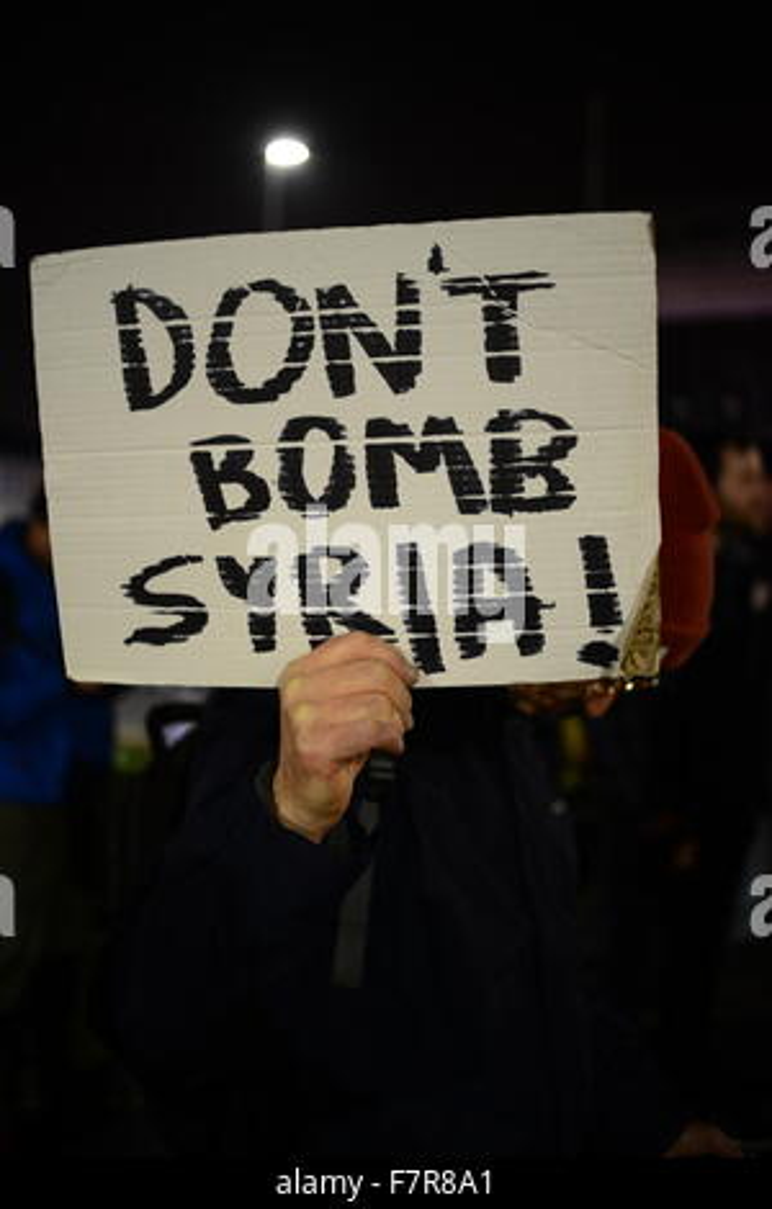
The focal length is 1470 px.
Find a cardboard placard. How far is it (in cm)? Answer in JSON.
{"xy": [353, 446], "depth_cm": 109.9}
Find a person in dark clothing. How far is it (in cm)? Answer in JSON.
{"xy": [423, 924], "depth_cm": 125.9}
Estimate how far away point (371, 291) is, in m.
1.09
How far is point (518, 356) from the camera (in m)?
1.09
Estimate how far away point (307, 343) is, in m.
1.10
